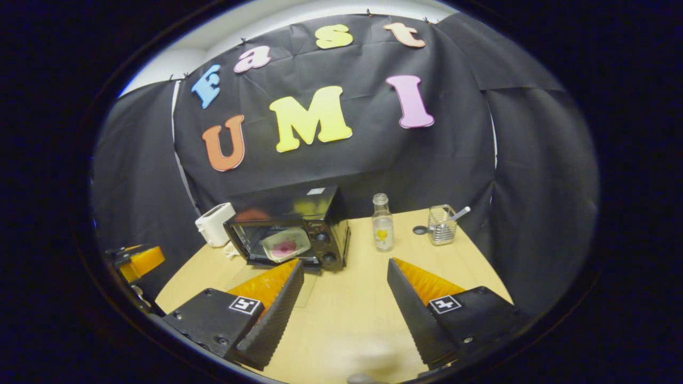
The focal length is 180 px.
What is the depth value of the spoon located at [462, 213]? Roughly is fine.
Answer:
Around 38 cm
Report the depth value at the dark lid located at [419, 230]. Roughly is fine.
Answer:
Around 55 cm
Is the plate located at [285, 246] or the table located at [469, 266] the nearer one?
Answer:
The table
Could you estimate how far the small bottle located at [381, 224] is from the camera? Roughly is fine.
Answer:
Around 46 cm
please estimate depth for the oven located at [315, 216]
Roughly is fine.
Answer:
Around 39 cm
